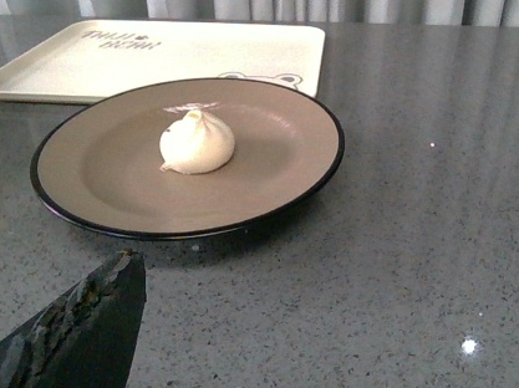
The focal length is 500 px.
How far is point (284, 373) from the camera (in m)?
0.255
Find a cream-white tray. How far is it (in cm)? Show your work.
Location: (93, 60)
Edges: (10, 61), (320, 61)
Size in pixels = 320 − 10 = 310 px
Actual size ≈ 38.3 cm
Depth = focal length × actual size ÷ size in pixels = 500 × 38.3 ÷ 310 = 61.8 cm
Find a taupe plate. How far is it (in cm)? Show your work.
Location: (97, 174)
Edges: (31, 178), (342, 139)
Size in pixels = √((342 − 31)² + (178 − 139)²) = 313 px
Actual size ≈ 21.5 cm
Depth = focal length × actual size ÷ size in pixels = 500 × 21.5 ÷ 313 = 34.3 cm
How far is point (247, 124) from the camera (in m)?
0.436
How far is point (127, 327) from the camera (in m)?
0.092
